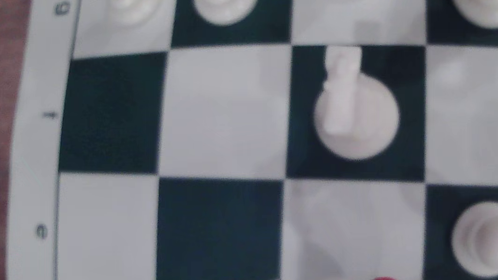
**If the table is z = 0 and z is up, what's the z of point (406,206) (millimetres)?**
0 millimeters

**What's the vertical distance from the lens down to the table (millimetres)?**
151 millimeters

